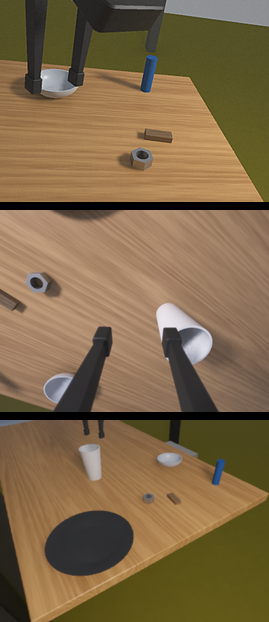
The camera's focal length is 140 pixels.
Tell me the distance from the camera to the spot at (x=192, y=295).
289 mm
How far would I have to move to get from the nut seen at (x=35, y=285) to the cup seen at (x=190, y=336) in a straight line?
289 mm
I'm trying to tell which is farther from the camera, the bowl seen at (x=57, y=386) or the spot at (x=146, y=262).
the bowl seen at (x=57, y=386)
Estimate the distance between the camera and the cup seen at (x=190, y=336).
251 mm
